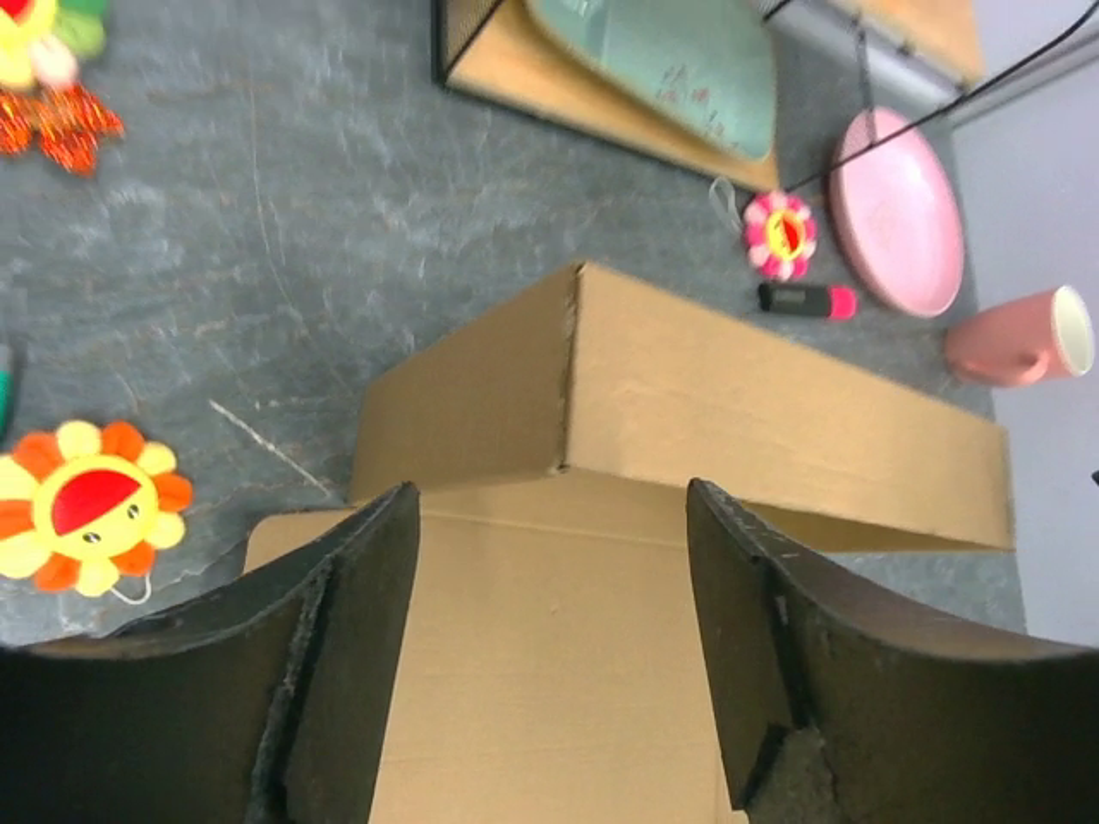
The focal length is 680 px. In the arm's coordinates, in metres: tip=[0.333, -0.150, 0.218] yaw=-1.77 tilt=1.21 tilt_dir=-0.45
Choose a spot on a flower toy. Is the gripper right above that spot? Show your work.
Flower toy: pixel (93, 498)
Going straight down, the gripper lands at: (318, 546)
Gap right in the image ≈ -0.088 m
Gap up in the image ≈ 0.014 m
Image right, in the arm's axes = (cos(yaw), sin(yaw)) = (cos(-1.77), sin(-1.77)) = (-0.198, -0.980)
Image up, in the arm's axes = (-sin(yaw), cos(yaw)) = (0.980, -0.198)
Move = gap right × image right + gap up × image up = -0.088 × (-0.198, -0.980) + 0.014 × (0.980, -0.198) = (0.031, 0.083) m
New position = tip + move = (0.333, -0.150) + (0.031, 0.083) = (0.364, -0.067) m
Distance to move = √(0.031² + 0.083²) = 0.089 m
Lined up (within 0.02 m)? 0.089 ≥ 0.02, so no
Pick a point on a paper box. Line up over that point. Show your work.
Paper box: pixel (552, 430)
Going straight down, the gripper lands at: (318, 546)
Gap right in the image ≈ 0.016 m
Gap up in the image ≈ 0.023 m
Image right, in the arm's axes = (cos(yaw), sin(yaw)) = (cos(-1.77), sin(-1.77)) = (-0.198, -0.980)
Image up, in the arm's axes = (-sin(yaw), cos(yaw)) = (0.980, -0.198)
Move = gap right × image right + gap up × image up = 0.016 × (-0.198, -0.980) + 0.023 × (0.980, -0.198) = (0.019, -0.020) m
New position = tip + move = (0.333, -0.150) + (0.019, -0.020) = (0.352, -0.170) m
Distance to move = √(0.019² + (-0.020)²) = 0.028 m
Lined up to begin with (within 0.02 m)? 0.028 ≥ 0.02, so no
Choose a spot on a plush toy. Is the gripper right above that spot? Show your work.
Plush toy: pixel (47, 35)
Going straight down, the gripper lands at: (318, 546)
Gap right in the image ≈ -0.129 m
Gap up in the image ≈ 0.193 m
Image right, in the arm's axes = (cos(yaw), sin(yaw)) = (cos(-1.77), sin(-1.77)) = (-0.198, -0.980)
Image up, in the arm's axes = (-sin(yaw), cos(yaw)) = (0.980, -0.198)
Move = gap right × image right + gap up × image up = -0.129 × (-0.198, -0.980) + 0.193 × (0.980, -0.198) = (0.215, 0.088) m
New position = tip + move = (0.333, -0.150) + (0.215, 0.088) = (0.548, -0.062) m
Distance to move = √(0.215² + 0.088²) = 0.232 m
Lined up (within 0.02 m)? 0.232 ≥ 0.02, so no
